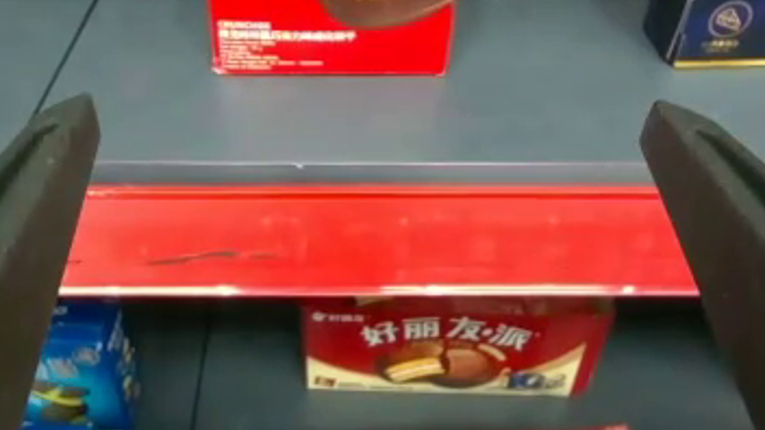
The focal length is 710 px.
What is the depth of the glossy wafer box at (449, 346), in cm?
58.1
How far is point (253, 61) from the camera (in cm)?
28.9
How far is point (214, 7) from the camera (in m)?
0.275
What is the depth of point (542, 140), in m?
0.258
